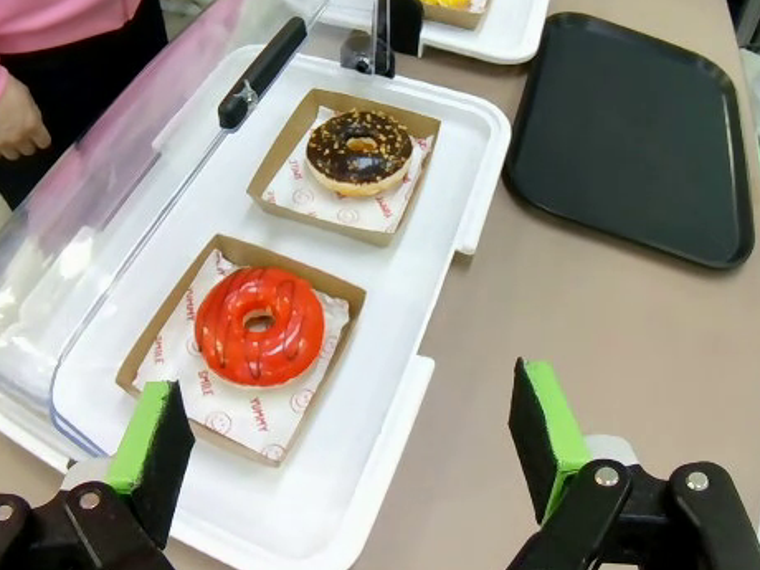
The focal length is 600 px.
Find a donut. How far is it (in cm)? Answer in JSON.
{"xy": [260, 321], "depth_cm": 42.6}
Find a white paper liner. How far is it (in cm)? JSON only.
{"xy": [260, 418], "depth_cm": 40.3}
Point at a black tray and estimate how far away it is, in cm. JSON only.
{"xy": [627, 139], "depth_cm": 56.2}
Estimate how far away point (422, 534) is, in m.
0.35
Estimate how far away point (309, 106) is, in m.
0.57
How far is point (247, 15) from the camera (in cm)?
39.8
